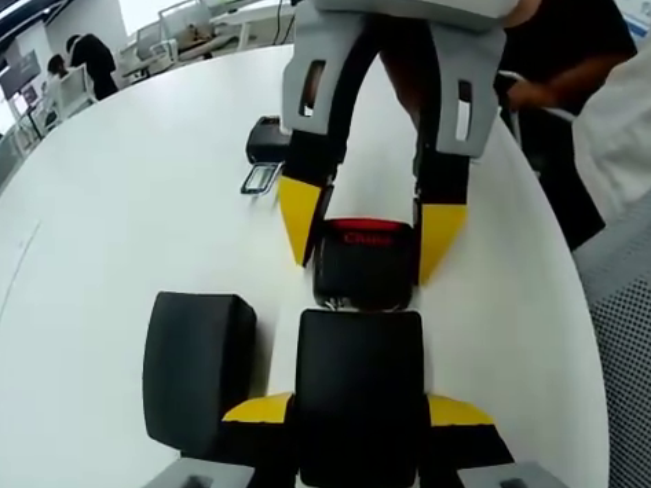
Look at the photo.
If I'm looking through this camera, how far away is pixel (470, 282)? [m] Leave out the unit.
0.15

Which object lies further away from the lens, pixel (395, 323) or pixel (263, 235)?
pixel (263, 235)

Which is further into the scene, pixel (176, 455) or pixel (319, 485)?
pixel (176, 455)

How far away from the viewer does pixel (169, 294) sit? [m] Leave out the unit.
0.13

Is pixel (120, 338) more than 0.086 m from where the picture was taken?
yes

